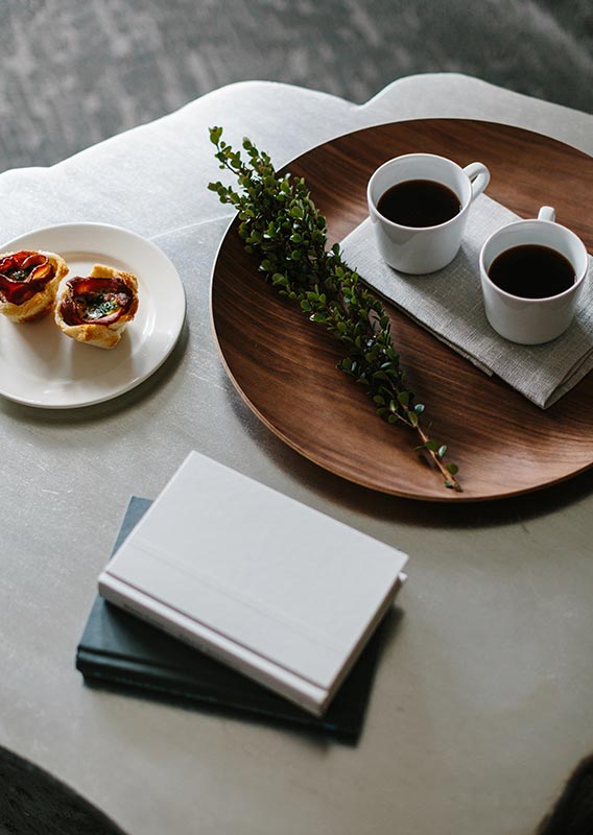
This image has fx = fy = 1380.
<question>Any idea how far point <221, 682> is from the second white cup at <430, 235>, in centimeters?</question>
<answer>roughly 37.7cm</answer>
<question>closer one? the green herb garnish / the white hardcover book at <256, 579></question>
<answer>Closer: the white hardcover book</answer>
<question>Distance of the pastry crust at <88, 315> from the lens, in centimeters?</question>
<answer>Somewhere near 107.1cm.</answer>
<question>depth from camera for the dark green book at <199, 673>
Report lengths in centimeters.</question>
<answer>Around 91.8cm.</answer>
